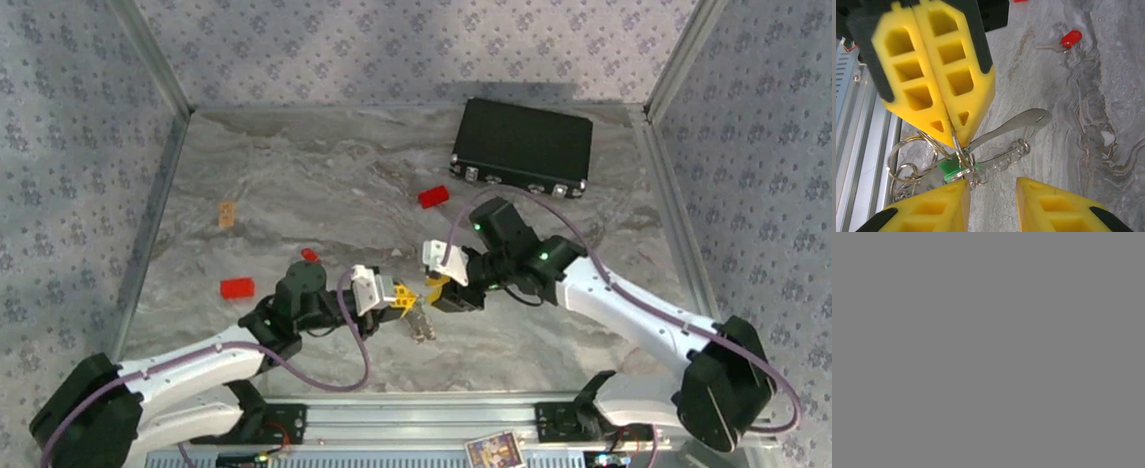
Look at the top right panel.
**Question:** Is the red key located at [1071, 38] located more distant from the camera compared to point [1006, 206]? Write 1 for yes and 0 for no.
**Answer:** 1

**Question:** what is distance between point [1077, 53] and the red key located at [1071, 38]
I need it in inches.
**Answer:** Close to 1.1in.

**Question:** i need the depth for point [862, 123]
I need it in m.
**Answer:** Roughly 0.279m.

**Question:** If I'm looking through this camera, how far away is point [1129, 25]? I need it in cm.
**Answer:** Its depth is about 34.2cm.

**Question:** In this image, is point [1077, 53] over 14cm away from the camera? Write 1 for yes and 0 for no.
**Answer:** 1

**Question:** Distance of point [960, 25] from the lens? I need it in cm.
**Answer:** The depth is 7.7cm.

